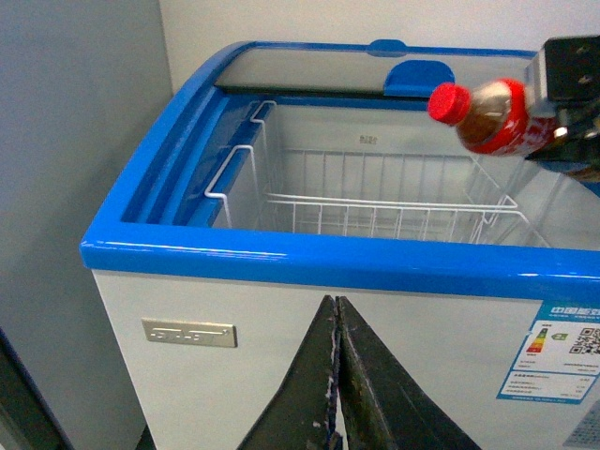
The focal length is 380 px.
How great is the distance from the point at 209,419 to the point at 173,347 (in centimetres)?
9.4

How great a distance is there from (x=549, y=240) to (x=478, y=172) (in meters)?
0.241

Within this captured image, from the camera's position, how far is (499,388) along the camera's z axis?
0.289 m

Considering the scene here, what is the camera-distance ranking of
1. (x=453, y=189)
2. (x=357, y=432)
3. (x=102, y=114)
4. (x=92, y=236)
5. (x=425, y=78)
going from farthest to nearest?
(x=453, y=189) > (x=102, y=114) > (x=425, y=78) > (x=92, y=236) > (x=357, y=432)

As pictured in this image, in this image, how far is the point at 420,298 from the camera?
24.6 cm

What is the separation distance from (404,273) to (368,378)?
17.0cm

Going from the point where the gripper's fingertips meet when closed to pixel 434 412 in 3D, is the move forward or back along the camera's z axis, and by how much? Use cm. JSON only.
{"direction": "back", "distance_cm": 3.9}

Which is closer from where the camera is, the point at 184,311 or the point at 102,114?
the point at 184,311

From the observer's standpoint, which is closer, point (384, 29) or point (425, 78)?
point (425, 78)

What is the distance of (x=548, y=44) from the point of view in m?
0.266

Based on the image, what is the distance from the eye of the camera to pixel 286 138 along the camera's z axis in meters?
0.729

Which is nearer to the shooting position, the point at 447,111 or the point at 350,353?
the point at 350,353

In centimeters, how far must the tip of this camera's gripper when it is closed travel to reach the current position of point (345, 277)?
13.7

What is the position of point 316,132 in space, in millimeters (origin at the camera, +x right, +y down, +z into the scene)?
(32, -189, 721)

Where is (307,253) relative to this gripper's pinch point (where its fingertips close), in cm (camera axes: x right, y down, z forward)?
(-0.4, -0.7, 13.4)

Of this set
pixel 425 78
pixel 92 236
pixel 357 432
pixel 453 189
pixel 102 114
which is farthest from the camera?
pixel 453 189

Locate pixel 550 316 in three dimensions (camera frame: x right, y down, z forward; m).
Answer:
(0.168, 0.057, 0.248)

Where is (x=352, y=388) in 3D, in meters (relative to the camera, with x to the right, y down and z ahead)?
(0.011, 0.033, 0.077)

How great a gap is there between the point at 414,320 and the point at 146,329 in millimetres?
196

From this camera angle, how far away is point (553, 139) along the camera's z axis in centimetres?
29.7

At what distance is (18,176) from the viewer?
415mm

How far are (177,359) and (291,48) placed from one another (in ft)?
1.835

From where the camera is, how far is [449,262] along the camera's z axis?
0.762ft

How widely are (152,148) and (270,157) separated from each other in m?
0.308

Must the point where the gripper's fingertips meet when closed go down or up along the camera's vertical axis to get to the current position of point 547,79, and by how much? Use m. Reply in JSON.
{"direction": "up", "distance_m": 0.129}

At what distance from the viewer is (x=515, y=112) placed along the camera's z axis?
29.1cm

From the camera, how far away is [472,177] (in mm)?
720
